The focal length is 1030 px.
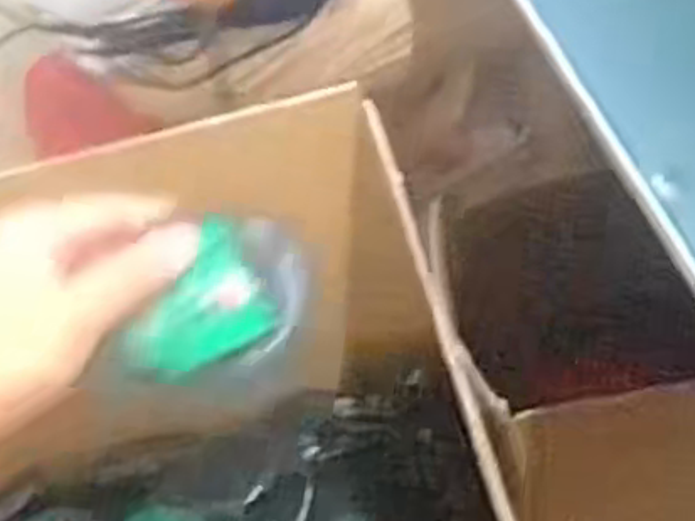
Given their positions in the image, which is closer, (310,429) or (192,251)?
(192,251)

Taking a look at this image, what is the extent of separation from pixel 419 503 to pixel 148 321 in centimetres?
49.4

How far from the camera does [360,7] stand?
3.505ft

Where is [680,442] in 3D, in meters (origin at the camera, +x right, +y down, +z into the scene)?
(0.370, 0.207, 1.124)

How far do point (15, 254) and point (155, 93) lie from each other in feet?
2.234

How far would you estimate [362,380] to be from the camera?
927 mm

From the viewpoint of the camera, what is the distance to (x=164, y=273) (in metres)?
0.492

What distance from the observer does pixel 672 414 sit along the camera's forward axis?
3.726ft

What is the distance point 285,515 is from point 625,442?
1.508ft

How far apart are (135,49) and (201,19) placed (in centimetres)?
7.0

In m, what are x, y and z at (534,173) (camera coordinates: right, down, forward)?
(0.300, -0.137, 1.634)

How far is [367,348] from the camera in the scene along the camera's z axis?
925mm

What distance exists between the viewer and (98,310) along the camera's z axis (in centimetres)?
48.0

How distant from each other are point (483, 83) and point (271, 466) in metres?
0.875

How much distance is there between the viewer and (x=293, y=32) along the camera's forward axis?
1.058 metres

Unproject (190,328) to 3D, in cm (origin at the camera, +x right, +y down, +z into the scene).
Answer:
(-6.5, 2.9, 49.1)

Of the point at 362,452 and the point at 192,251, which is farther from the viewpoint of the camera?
the point at 362,452

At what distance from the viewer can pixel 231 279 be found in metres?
0.495

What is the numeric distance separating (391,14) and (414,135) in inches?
22.60

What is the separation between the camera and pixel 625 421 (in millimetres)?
1178
